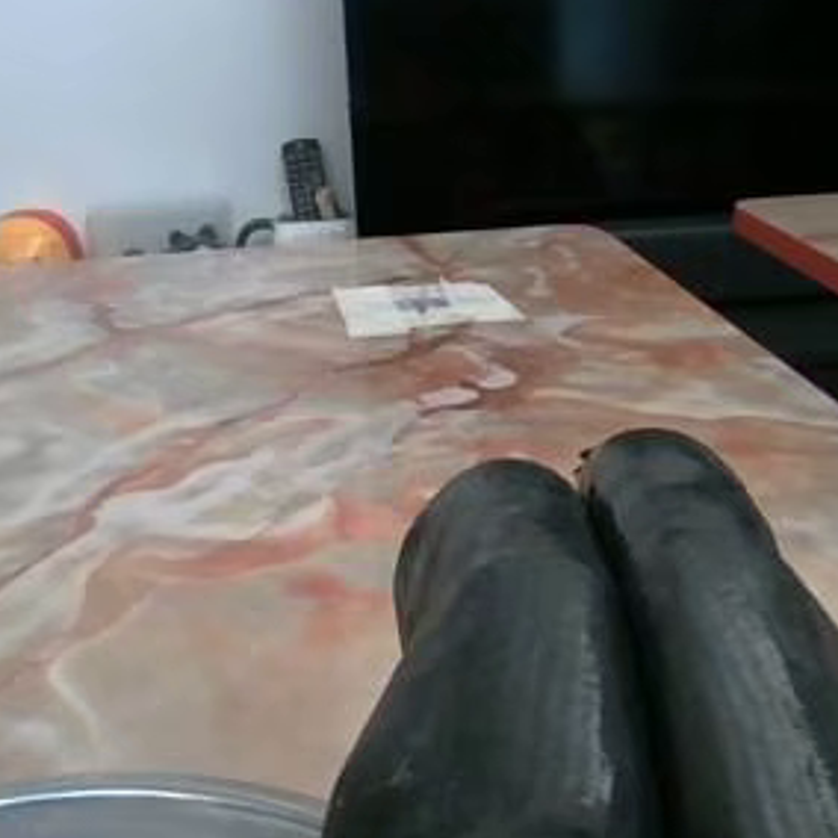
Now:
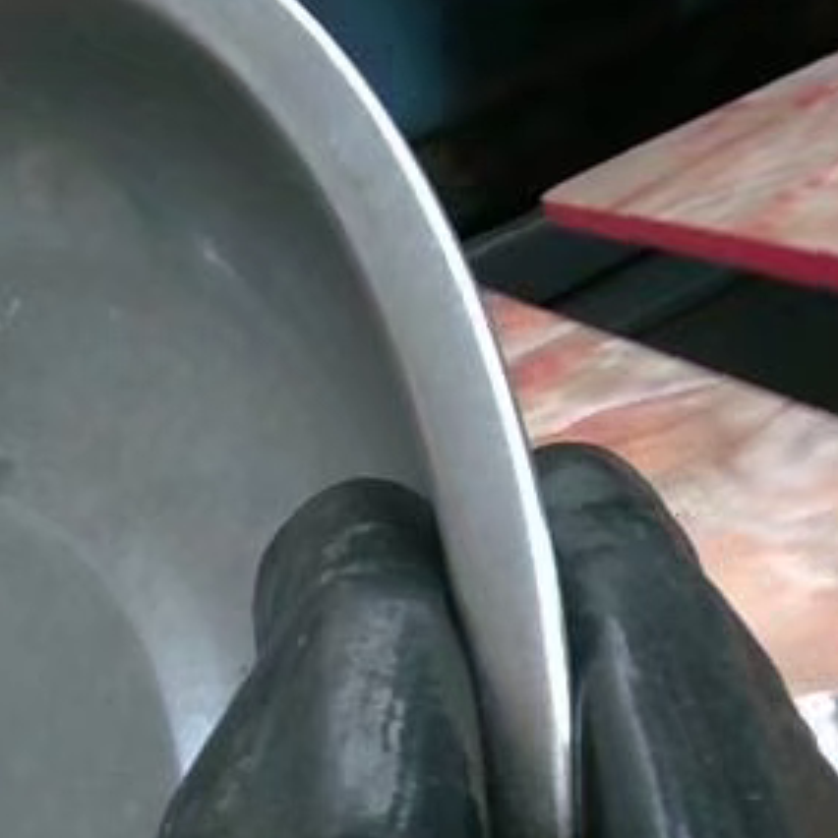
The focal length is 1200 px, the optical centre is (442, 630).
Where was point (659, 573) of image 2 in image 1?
on the gripper
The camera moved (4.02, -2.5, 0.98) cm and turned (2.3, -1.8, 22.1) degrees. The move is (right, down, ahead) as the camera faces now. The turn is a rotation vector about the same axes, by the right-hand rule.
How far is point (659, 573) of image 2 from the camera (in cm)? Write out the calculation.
Same point in image 1: it moves with the camera, so can't triangulate
Estimated depth ≈ 7.0 cm
